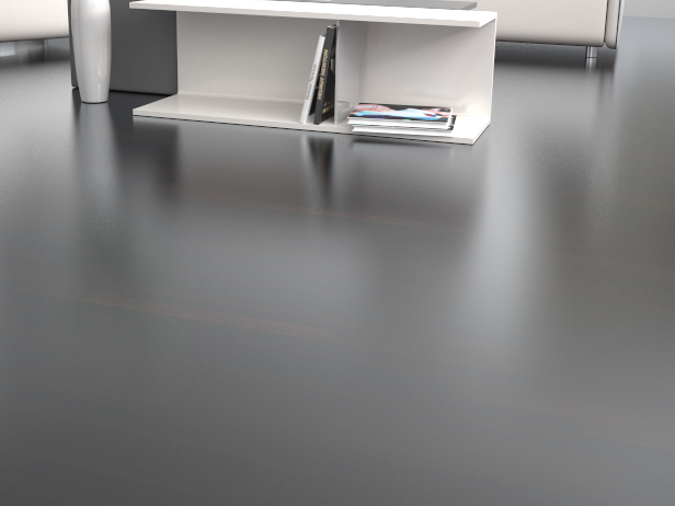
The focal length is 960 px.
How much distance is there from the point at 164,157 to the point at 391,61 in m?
0.80

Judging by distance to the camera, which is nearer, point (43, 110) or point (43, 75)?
point (43, 110)

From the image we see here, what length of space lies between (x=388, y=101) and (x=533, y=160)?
24.0 inches

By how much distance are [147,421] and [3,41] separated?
3.03 meters

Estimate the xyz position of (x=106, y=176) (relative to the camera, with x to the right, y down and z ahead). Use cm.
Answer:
(-50, -16, 208)

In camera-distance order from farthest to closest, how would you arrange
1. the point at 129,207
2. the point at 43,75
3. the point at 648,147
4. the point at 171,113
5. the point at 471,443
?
the point at 43,75, the point at 171,113, the point at 648,147, the point at 129,207, the point at 471,443

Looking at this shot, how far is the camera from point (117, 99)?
2.95 metres

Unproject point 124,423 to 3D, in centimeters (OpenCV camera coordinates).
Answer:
(-24, 19, 109)

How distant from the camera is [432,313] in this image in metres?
1.40

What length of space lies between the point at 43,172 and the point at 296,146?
62 centimetres

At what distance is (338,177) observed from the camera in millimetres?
2111

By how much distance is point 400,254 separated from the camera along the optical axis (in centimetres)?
164

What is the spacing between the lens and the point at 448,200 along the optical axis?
1.96 metres

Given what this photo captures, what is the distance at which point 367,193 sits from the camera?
1999 millimetres

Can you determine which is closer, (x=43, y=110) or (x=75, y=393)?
(x=75, y=393)

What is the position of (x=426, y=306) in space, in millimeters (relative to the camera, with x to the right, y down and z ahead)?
(132, 77, 1427)

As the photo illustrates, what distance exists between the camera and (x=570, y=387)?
3.91 ft

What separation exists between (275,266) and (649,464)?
2.37 ft

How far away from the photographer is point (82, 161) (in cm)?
220

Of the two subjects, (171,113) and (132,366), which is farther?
(171,113)

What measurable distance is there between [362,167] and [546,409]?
1.15m

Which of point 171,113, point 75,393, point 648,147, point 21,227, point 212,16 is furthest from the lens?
point 212,16

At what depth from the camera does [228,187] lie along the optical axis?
6.61 ft
